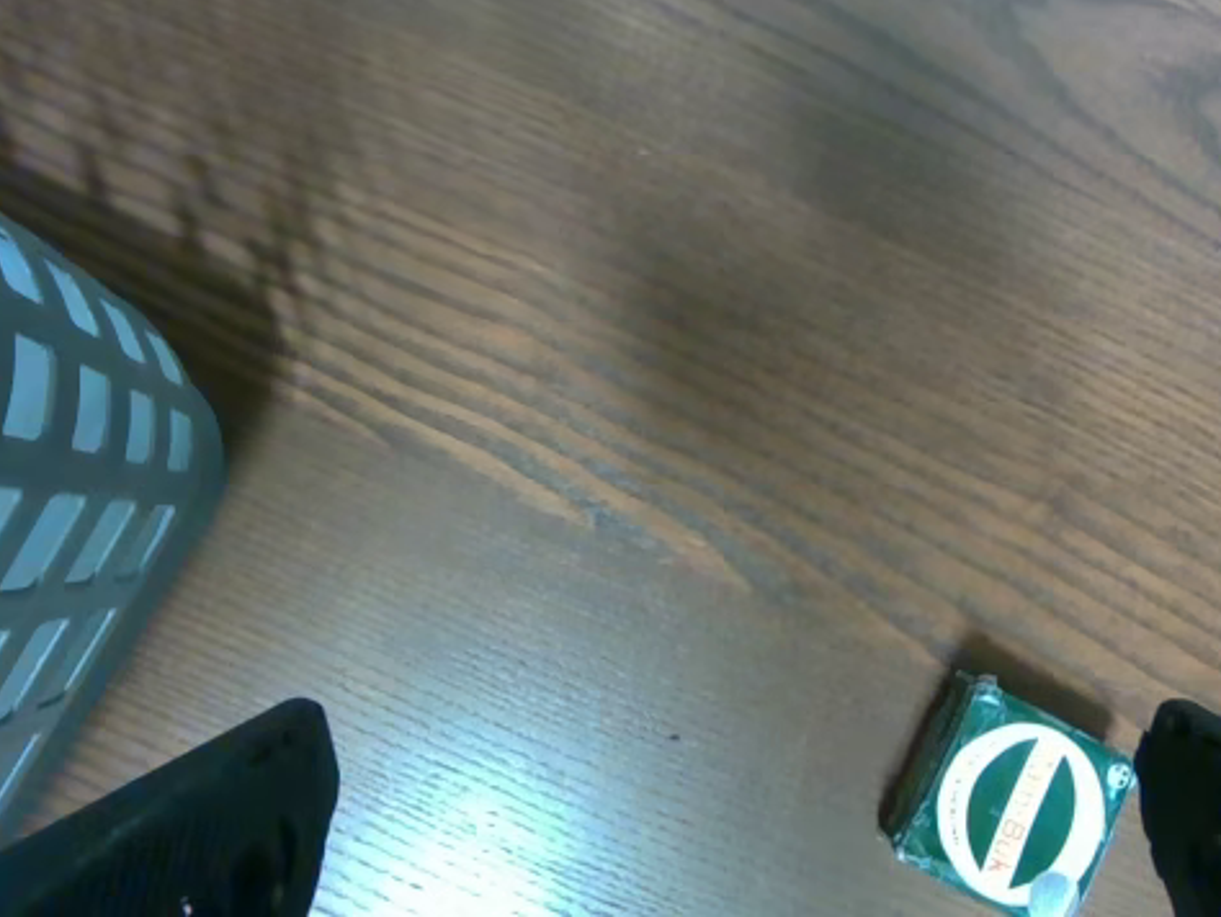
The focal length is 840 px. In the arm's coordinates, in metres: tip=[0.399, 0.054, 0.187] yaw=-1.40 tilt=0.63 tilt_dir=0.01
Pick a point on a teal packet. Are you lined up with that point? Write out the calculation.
Teal packet: at (1000, 812)
Spot straight below the gripper: (657, 644)
Offset right in the picture ≈ 0.110 m
Offset up in the picture ≈ -0.051 m
Picture right, in the arm's axes = (cos(yaw), sin(yaw)) = (cos(-1.40), sin(-1.40)) = (0.170, -0.985)
Picture up, in the arm's axes = (-sin(yaw), cos(yaw)) = (0.985, 0.170)
Move = offset right * picture right + offset up * picture up = 0.110 * (0.170, -0.985) + (-0.051) * (0.985, 0.170) = (-0.032, -0.117) m
New position = tip + move = (0.399, 0.054) + (-0.032, -0.117) = (0.367, -0.063) m
Length of the move = sqrt((-0.032)^2 + (-0.117)^2) = 0.121 m
Lined up (within 0.02 m)? 0.121 >= 0.02, so no
